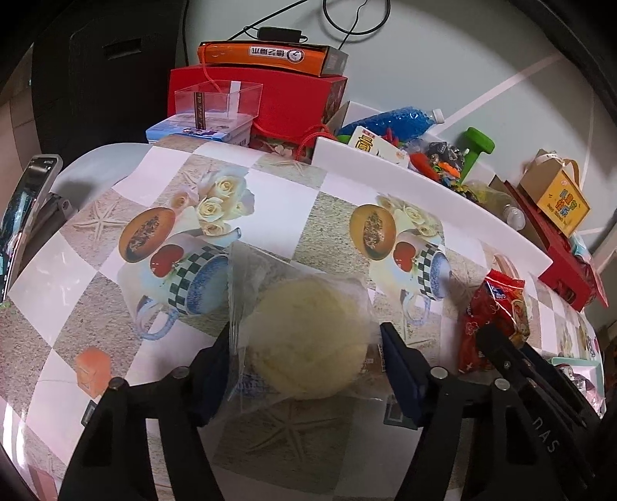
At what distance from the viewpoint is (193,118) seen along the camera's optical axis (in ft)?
0.828

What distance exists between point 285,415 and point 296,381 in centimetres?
3.0

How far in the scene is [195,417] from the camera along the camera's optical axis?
0.189 feet

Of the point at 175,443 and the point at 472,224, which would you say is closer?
the point at 175,443

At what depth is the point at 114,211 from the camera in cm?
14.5

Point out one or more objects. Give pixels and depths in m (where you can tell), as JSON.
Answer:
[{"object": "phone", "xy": [27, 208]}, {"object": "clear wrapper", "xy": [305, 335]}, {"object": "red bag", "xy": [498, 305], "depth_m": 0.112}]

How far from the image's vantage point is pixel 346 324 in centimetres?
10.1

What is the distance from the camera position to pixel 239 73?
0.272 meters

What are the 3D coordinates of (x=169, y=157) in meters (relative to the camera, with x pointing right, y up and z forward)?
(-0.130, 0.102, 0.180)

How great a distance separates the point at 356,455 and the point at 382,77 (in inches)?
23.32

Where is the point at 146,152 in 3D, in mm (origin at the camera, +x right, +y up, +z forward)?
(-208, 146, 229)

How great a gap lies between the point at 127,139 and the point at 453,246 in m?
0.512

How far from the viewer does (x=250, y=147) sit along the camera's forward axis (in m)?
0.360

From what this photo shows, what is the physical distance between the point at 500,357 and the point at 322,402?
0.106 metres

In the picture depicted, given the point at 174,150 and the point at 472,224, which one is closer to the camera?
the point at 174,150

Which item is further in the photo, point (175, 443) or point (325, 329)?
point (325, 329)

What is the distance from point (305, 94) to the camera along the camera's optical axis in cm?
28.3

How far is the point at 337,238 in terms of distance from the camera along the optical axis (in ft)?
0.560
